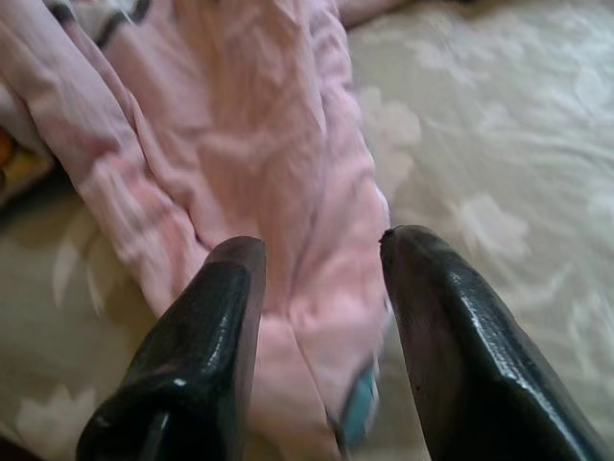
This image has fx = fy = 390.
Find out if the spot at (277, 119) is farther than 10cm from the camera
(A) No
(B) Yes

B

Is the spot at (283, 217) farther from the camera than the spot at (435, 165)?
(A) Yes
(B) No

B

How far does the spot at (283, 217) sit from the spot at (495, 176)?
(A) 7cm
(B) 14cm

B

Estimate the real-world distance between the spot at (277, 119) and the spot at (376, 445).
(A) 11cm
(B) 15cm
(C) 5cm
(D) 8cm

B

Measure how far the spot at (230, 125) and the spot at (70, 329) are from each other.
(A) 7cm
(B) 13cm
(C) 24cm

B

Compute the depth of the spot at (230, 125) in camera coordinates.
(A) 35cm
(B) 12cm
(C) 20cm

C

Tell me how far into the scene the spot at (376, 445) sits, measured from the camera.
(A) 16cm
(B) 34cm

A

